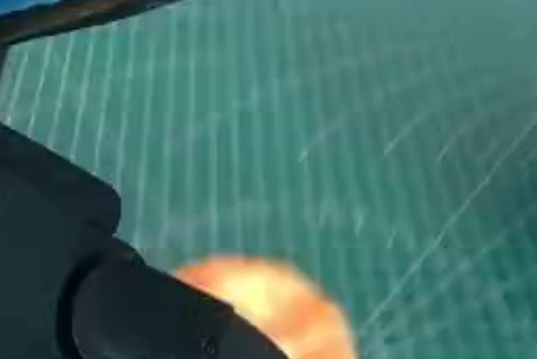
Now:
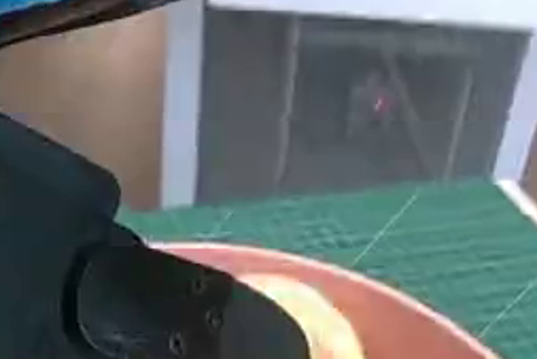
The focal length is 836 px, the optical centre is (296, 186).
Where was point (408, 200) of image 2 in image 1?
out of view
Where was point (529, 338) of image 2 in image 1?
out of view
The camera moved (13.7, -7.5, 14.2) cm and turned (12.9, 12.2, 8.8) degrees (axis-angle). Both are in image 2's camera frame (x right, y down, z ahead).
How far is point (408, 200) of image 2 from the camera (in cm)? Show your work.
Same point in image 1: out of view, so can't triangulate
Estimated depth ≈ 50.5 cm
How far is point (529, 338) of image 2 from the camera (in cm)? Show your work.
Same point in image 1: out of view, so can't triangulate
Estimated depth ≈ 40.3 cm
